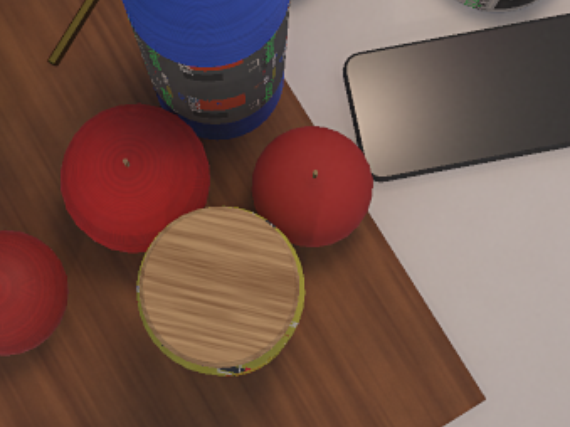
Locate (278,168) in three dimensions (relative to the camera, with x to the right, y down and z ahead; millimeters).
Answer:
(-4, -23, 573)

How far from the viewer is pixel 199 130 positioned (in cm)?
61.4

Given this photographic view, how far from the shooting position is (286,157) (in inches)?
22.59

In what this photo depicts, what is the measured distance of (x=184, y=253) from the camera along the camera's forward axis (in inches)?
18.59

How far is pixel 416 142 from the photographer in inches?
24.76

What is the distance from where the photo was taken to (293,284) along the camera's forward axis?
0.471 metres

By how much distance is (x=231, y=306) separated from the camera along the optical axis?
46.9 centimetres

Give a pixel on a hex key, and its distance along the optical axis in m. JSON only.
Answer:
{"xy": [84, 5], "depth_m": 0.636}

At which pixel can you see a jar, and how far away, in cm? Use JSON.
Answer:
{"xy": [221, 291], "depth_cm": 47.0}

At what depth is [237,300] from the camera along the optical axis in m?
0.470

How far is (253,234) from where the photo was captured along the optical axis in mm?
474
